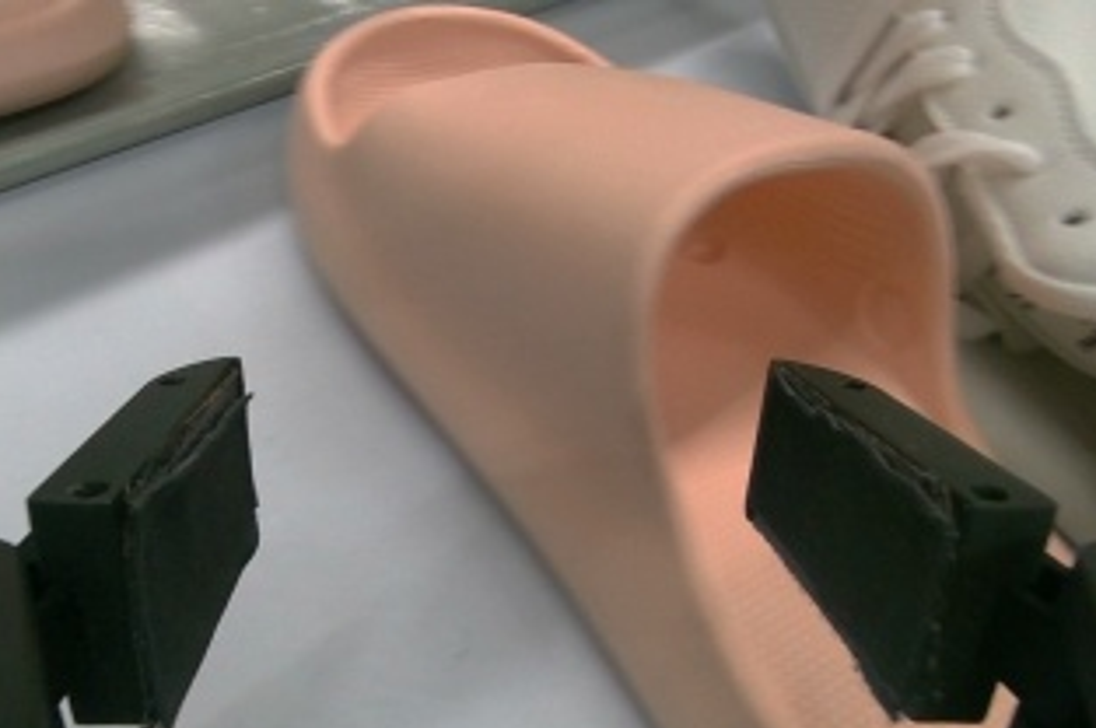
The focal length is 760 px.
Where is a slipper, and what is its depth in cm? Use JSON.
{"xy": [597, 232], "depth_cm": 11.8}
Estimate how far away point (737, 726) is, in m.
0.129
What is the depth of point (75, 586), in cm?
7.2
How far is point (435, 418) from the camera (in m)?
0.171
